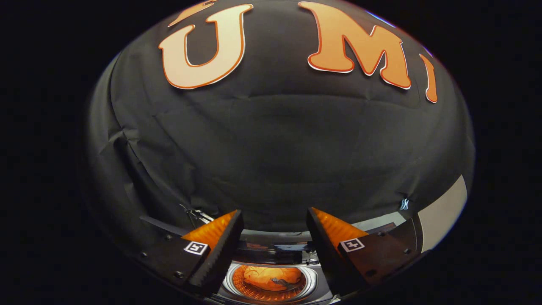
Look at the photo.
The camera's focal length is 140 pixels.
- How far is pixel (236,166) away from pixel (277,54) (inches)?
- 17.5 in
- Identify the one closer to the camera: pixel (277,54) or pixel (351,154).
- pixel (277,54)
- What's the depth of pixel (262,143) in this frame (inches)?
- 17.3 in
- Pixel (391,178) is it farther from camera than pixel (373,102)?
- yes
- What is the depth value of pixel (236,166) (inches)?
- 20.0 in
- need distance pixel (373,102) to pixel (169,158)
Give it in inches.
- 32.9 in
